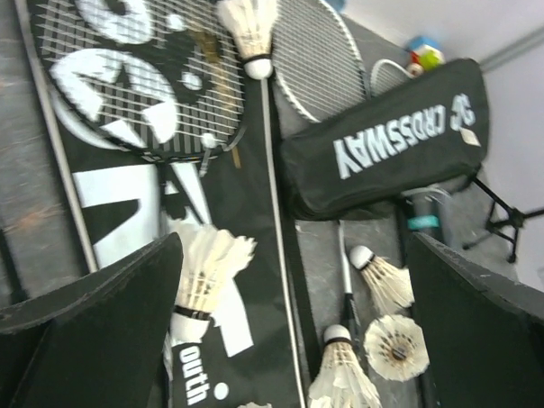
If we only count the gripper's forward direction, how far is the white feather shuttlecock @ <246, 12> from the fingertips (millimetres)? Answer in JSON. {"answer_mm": 315}
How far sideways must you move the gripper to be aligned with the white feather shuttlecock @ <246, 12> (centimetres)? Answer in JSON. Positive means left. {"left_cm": 5.0}
